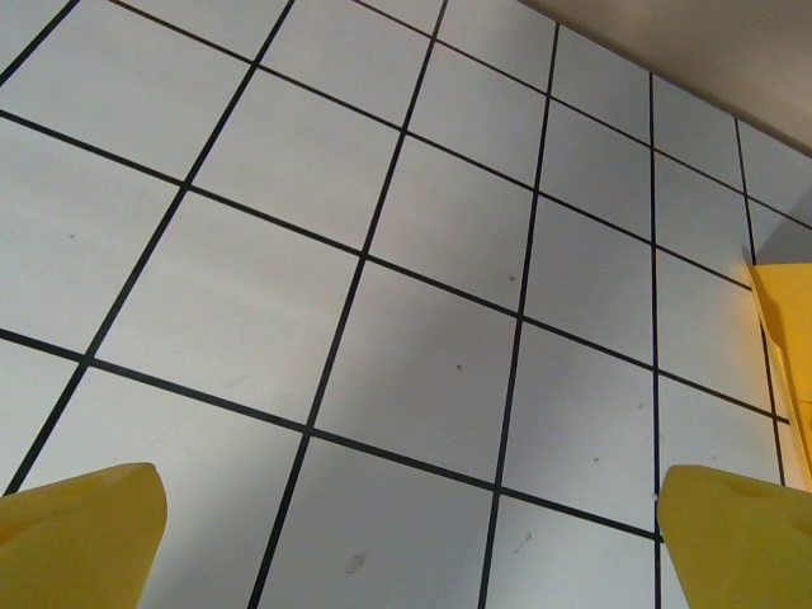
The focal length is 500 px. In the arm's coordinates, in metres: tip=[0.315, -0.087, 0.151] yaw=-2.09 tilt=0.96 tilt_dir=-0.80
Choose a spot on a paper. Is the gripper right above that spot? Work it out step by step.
Paper: pixel (789, 344)
Spot straight below the gripper: (288, 521)
Error right in the picture ≈ 0.350 m
Error up in the picture ≈ 0.124 m
Picture right, in the arm's axes = (cos(yaw), sin(yaw)) = (cos(-2.09), sin(-2.09)) = (-0.496, -0.868)
Picture up, in the arm's axes = (-sin(yaw), cos(yaw)) = (0.868, -0.496)
Move = error right * picture right + error up * picture up = 0.350 * (-0.496, -0.868) + 0.124 * (0.868, -0.496) = (-0.066, -0.365) m
New position = tip + move = (0.315, -0.087) + (-0.066, -0.365) = (0.249, -0.452) m
Length of the move = sqrt((-0.066)^2 + (-0.365)^2) = 0.371 m
Lined up (within 0.02 m)? 0.371 >= 0.02, so no
